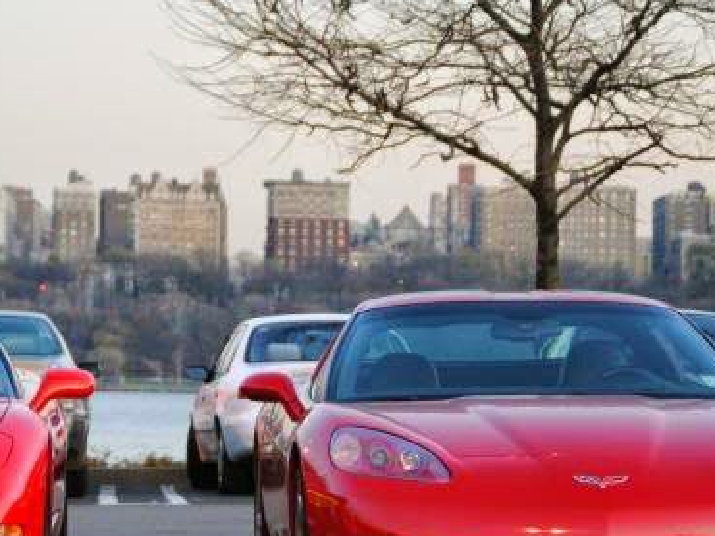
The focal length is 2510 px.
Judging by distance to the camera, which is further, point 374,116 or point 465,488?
point 374,116

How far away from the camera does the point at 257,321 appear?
2126 cm

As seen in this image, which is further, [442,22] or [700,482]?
[442,22]

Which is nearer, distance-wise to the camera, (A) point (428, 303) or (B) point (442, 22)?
(A) point (428, 303)

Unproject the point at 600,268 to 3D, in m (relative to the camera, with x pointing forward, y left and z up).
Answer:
(45.15, -4.33, -0.02)

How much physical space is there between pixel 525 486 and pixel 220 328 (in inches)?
1927

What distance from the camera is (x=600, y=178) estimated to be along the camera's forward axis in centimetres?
2498

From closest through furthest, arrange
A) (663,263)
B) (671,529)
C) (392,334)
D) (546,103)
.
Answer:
(671,529) → (392,334) → (546,103) → (663,263)

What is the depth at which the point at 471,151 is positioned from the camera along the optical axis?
24494 millimetres

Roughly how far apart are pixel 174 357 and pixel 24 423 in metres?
41.2

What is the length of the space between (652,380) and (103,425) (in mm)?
26194

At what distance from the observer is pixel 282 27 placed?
24879 millimetres

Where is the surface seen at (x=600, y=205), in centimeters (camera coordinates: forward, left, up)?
(2659, -255, 66)

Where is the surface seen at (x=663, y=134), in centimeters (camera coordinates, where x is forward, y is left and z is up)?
(2529, -305, 133)

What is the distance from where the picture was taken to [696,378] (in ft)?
32.5

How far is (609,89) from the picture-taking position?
24813 mm

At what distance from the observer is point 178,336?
56182 mm

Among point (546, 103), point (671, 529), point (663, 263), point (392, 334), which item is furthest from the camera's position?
point (663, 263)

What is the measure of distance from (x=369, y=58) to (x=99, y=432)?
8.73 metres

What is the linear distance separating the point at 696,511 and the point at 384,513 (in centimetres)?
104

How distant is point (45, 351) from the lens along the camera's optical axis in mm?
21488

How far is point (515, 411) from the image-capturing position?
30.0 feet

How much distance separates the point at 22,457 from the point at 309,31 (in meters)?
16.5
